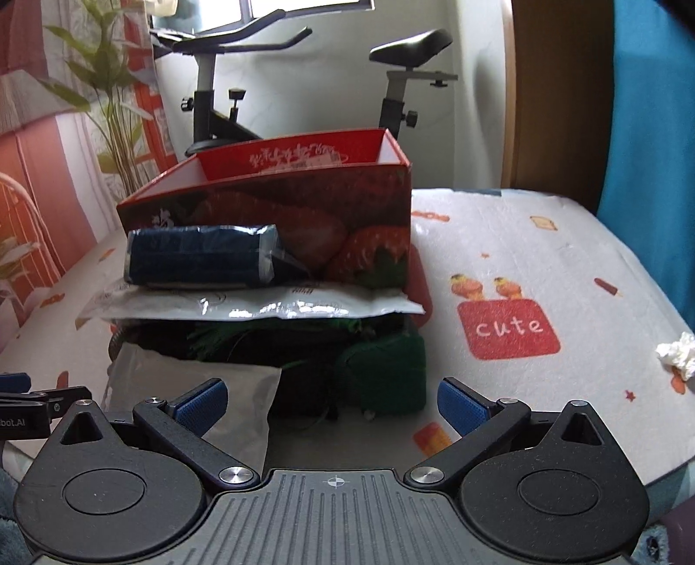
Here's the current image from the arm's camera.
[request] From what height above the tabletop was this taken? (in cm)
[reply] 20.6 cm
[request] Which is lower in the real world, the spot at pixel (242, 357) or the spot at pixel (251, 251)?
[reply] the spot at pixel (242, 357)
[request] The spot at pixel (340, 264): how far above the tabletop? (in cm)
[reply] 3.4 cm
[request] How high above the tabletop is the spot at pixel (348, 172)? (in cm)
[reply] 12.6 cm
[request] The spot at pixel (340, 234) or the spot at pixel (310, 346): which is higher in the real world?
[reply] the spot at pixel (340, 234)
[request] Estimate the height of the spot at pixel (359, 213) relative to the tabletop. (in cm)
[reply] 8.7 cm
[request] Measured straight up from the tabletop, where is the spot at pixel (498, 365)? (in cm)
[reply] 0.0 cm
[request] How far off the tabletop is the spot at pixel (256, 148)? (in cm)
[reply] 11.6 cm
